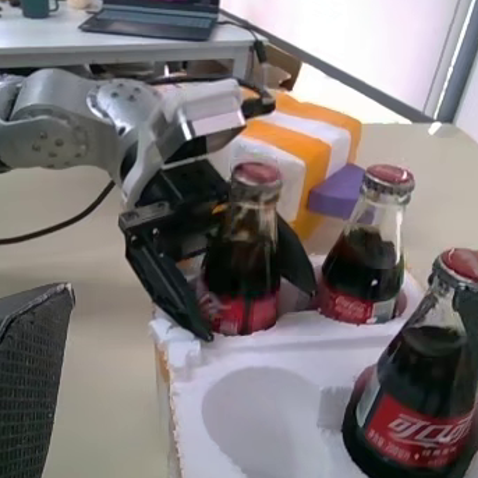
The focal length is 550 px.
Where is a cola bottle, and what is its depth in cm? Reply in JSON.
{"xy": [361, 279], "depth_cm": 32.1}
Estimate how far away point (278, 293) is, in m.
0.328
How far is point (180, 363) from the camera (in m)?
0.296
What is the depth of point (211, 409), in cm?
28.4
